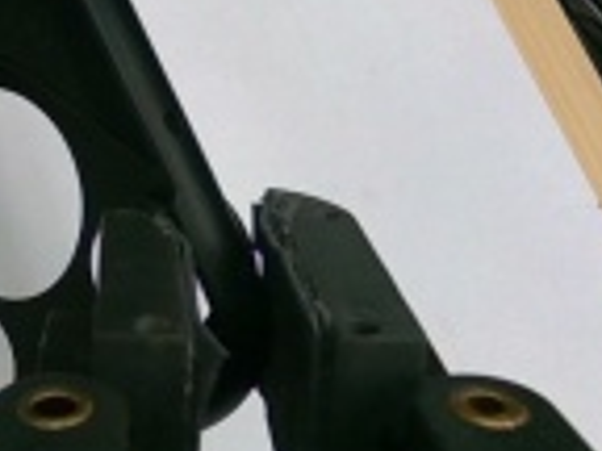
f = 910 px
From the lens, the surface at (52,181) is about 275 millimetres away.
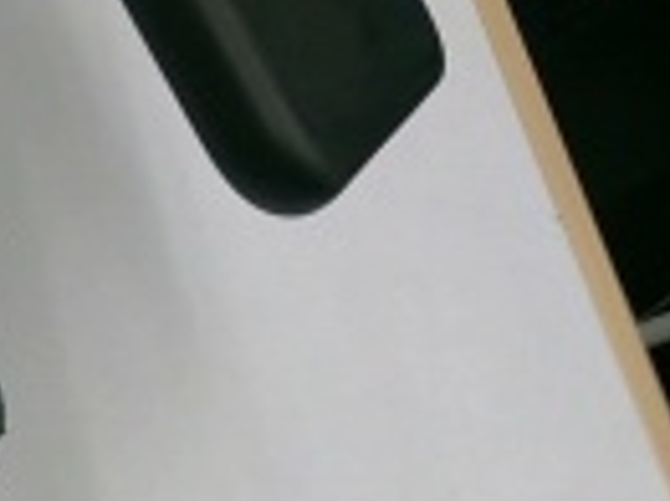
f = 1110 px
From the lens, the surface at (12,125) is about 246 millimetres away.
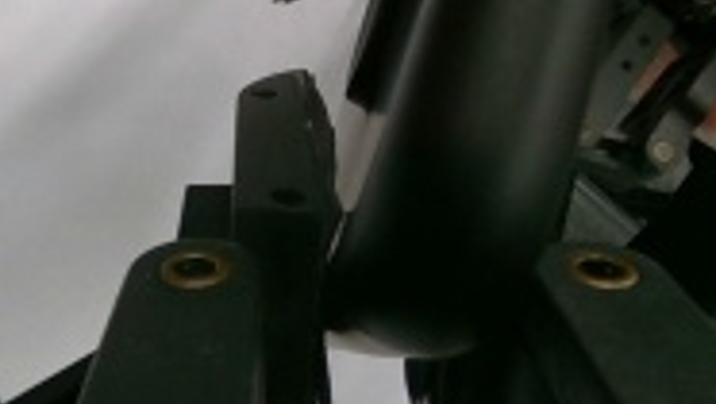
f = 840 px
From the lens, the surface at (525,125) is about 74 millimetres away.
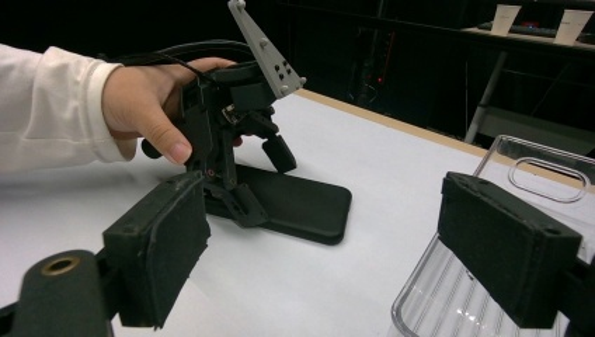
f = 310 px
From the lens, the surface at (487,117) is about 1518 millimetres away.
